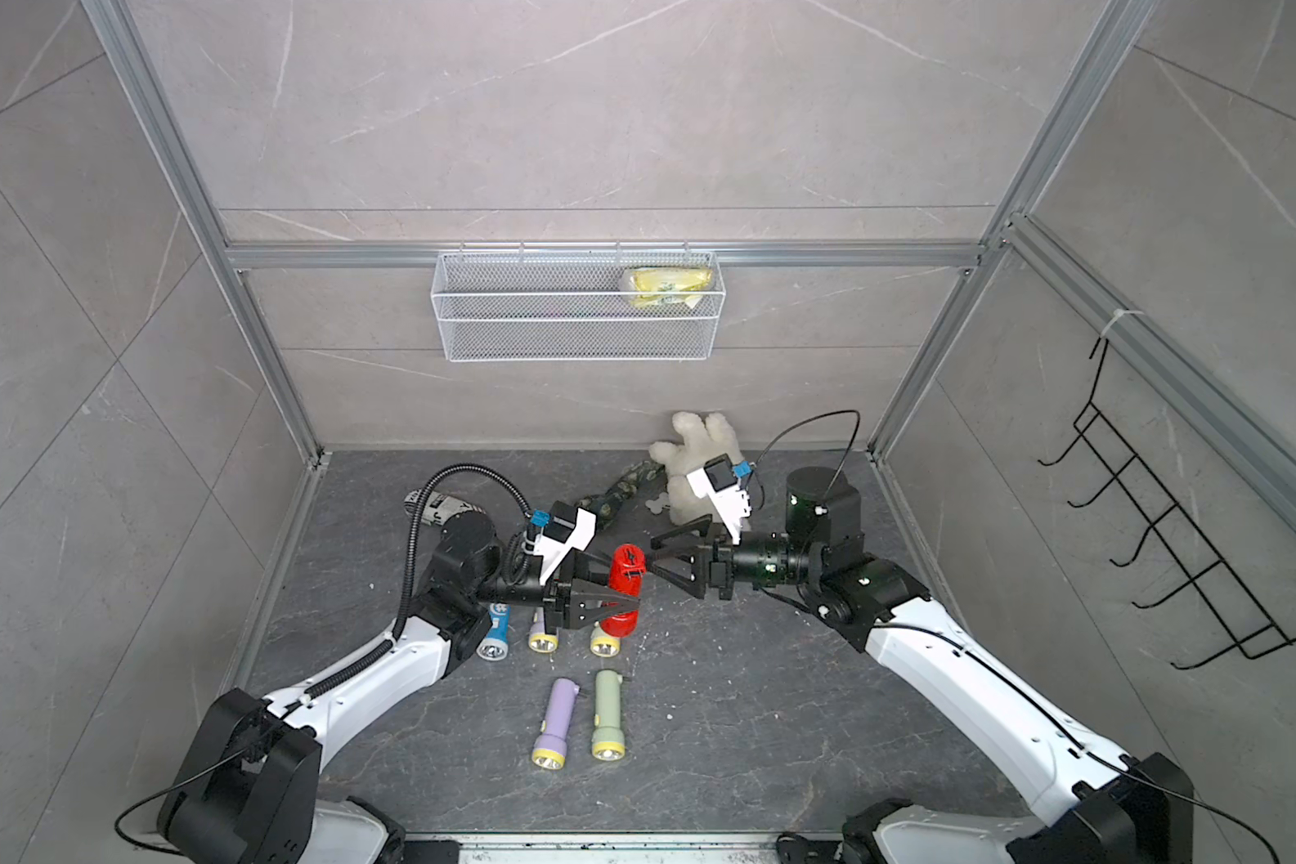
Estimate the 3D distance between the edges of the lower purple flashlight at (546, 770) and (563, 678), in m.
0.128
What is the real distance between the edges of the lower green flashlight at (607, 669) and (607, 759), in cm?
12.4
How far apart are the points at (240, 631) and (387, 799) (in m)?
0.419
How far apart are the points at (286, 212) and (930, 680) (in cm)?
101.8
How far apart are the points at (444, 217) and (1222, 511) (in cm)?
102.1
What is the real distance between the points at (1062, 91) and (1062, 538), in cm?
59.1
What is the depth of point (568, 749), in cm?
83.6
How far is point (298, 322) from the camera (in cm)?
104.3
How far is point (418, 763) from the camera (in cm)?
84.4
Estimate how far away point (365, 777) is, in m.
0.833
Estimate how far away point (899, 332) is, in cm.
105.6
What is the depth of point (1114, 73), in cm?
74.2
